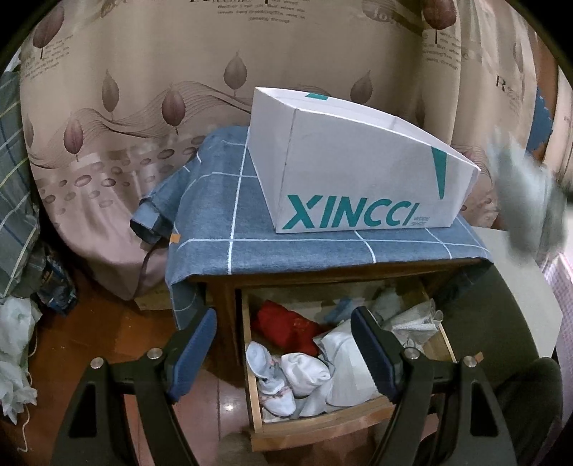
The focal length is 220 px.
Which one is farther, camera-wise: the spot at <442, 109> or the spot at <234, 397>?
The spot at <234, 397>
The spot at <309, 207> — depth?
7.6 inches
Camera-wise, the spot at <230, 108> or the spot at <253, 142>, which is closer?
The spot at <253, 142>
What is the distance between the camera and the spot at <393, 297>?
16.1 inches
